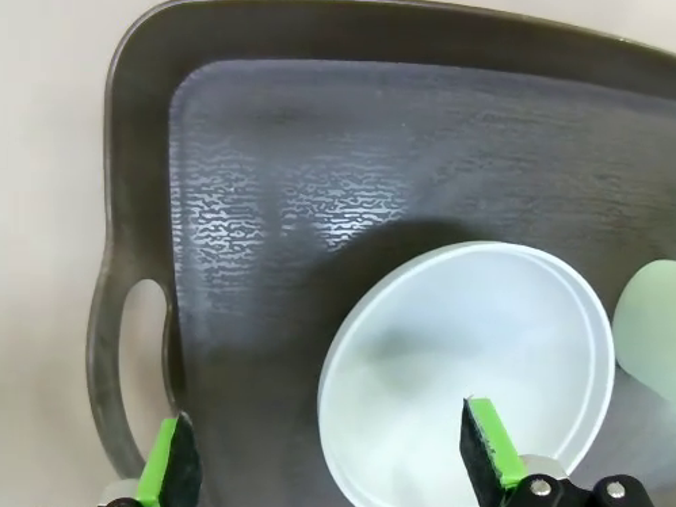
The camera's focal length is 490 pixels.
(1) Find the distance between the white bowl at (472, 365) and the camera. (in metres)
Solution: 0.194 metres.
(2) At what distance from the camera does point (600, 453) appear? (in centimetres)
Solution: 23.9 centimetres.
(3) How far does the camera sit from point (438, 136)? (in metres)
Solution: 0.199 metres.
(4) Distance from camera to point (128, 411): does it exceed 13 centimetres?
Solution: Yes.
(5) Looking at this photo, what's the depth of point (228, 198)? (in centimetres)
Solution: 19.0 centimetres.
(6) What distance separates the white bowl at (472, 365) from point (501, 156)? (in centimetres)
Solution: 9.1 centimetres.
